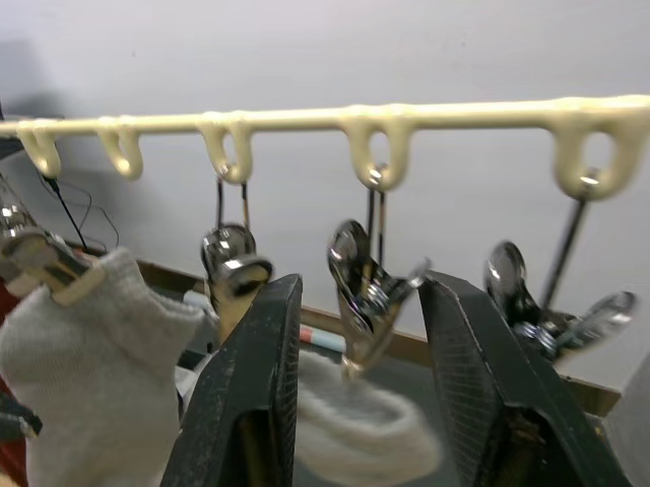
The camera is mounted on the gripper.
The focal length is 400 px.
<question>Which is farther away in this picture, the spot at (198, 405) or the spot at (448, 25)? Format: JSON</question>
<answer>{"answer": "spot at (448, 25)"}</answer>
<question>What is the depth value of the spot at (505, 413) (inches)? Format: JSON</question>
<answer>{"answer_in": 2.4}</answer>
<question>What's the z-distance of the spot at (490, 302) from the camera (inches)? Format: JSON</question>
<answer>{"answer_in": 3.1}</answer>
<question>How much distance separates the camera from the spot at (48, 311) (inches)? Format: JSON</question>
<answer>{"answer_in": 6.3}</answer>
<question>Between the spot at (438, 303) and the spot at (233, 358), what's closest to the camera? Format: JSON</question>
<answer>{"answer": "spot at (233, 358)"}</answer>
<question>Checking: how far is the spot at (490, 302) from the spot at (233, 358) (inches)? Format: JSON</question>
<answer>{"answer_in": 2.0}</answer>
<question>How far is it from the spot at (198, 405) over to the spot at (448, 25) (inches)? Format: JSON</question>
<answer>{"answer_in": 28.0}</answer>
